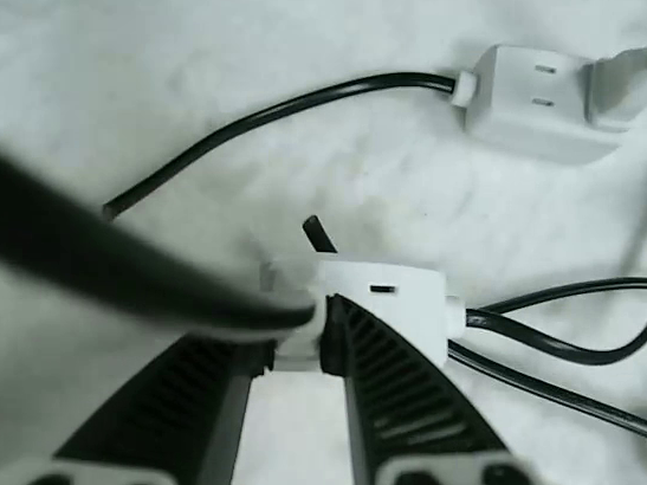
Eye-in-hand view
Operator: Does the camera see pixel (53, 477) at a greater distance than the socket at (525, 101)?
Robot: no
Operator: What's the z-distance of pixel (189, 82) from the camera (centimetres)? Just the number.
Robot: 18.3
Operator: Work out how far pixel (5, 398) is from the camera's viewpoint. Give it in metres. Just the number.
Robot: 0.154
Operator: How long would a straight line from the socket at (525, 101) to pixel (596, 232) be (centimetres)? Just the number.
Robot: 5.4
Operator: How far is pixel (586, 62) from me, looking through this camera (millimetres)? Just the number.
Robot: 186
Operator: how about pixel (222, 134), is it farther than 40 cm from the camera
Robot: no
